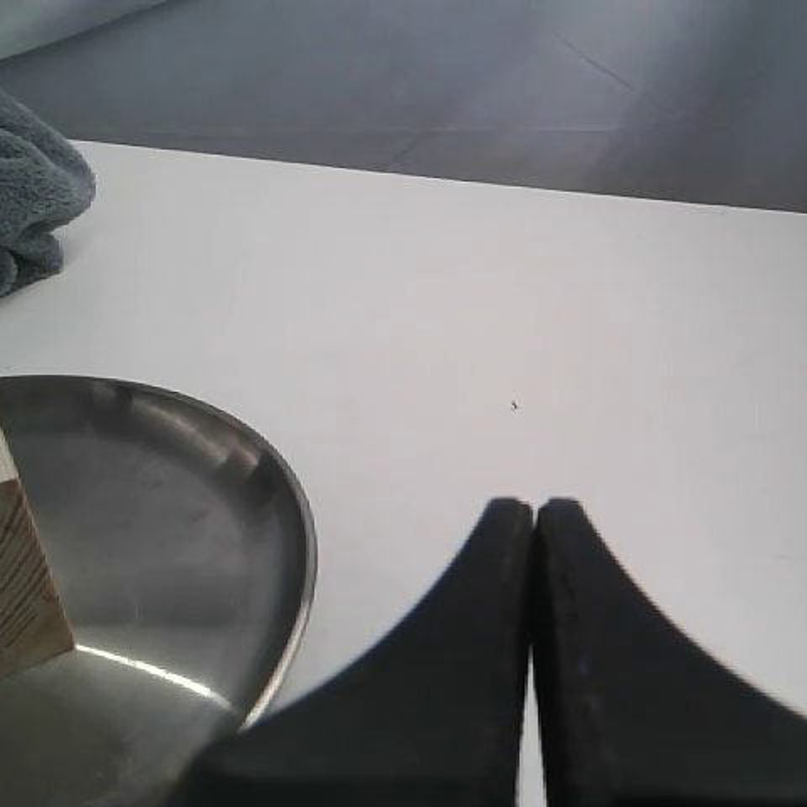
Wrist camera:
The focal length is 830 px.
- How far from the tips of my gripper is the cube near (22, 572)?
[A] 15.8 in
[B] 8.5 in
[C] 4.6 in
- [B]
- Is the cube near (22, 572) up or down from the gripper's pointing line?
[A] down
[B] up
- [A]
